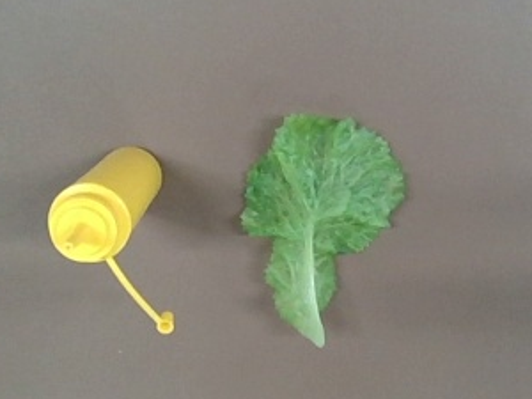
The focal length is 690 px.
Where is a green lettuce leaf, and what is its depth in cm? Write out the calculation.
Position in the image: (327, 187)
Edge pixels: (269, 286), (359, 126)
Apparent size = sqrt((359 - 269)**2 + (286 - 126)**2) = 184 px
True size ~ 14.1 cm
Depth = focal length * true size / apparent size = 690 * 14.1 / 184 = 52.9 cm
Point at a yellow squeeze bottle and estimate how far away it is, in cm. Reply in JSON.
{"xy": [94, 217], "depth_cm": 38.3}
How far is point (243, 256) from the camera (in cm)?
54.6
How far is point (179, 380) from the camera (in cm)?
56.9
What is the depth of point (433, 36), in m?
0.508
